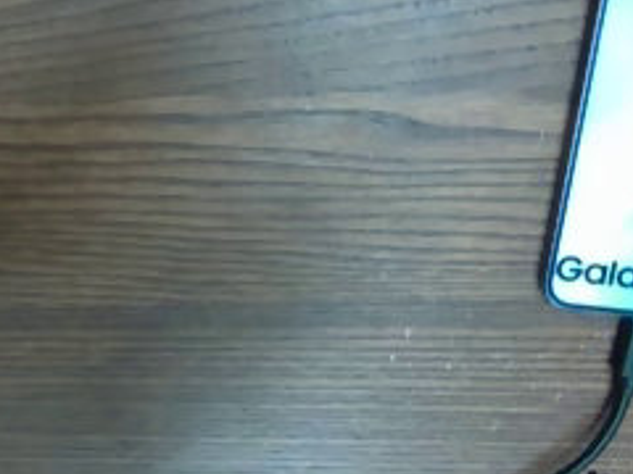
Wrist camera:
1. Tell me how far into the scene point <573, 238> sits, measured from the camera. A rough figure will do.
12 inches.
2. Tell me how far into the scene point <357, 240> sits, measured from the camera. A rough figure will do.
12 inches.
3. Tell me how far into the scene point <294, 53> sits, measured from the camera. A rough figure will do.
12 inches.
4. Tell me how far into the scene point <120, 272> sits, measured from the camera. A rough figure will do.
12 inches.
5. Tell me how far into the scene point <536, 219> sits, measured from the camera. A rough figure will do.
12 inches.
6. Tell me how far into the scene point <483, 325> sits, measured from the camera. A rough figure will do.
13 inches.
